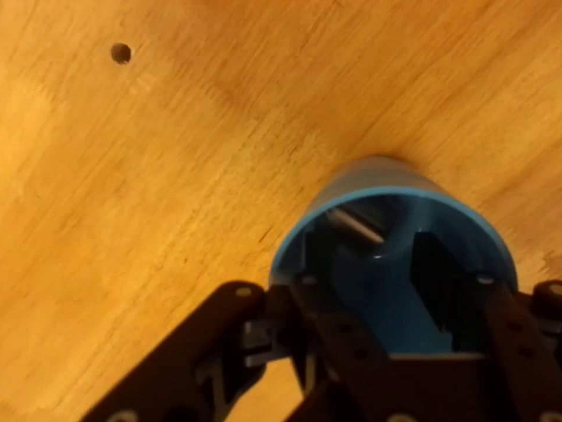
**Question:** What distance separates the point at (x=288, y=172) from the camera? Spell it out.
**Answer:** Twenty-one centimetres

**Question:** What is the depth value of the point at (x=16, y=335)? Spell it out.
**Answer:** Twenty-seven centimetres

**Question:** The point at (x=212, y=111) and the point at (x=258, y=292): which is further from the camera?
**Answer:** The point at (x=212, y=111)

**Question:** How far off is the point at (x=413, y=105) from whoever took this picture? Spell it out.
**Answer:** Nineteen centimetres

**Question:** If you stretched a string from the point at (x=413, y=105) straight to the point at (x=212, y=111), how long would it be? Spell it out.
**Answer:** Nine centimetres

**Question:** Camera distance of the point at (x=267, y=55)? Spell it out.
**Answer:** Twenty centimetres

